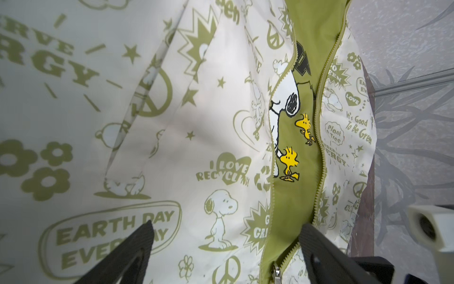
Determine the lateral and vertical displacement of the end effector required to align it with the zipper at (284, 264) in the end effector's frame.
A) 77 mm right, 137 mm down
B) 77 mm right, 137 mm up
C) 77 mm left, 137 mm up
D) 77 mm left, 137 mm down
A
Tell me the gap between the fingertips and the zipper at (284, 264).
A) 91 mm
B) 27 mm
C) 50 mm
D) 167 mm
D
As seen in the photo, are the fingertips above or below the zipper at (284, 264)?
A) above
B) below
A
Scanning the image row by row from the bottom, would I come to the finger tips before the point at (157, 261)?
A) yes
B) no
B
